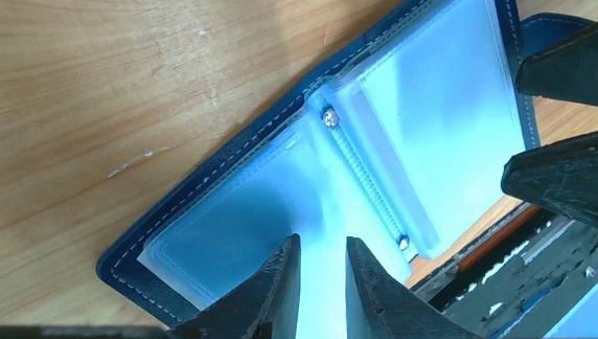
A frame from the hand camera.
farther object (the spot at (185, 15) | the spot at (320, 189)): The spot at (320, 189)
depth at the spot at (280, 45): 13 cm
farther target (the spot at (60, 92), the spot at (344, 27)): The spot at (344, 27)
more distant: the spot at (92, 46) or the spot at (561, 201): The spot at (561, 201)
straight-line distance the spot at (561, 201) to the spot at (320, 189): 7 cm
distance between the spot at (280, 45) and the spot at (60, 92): 6 cm
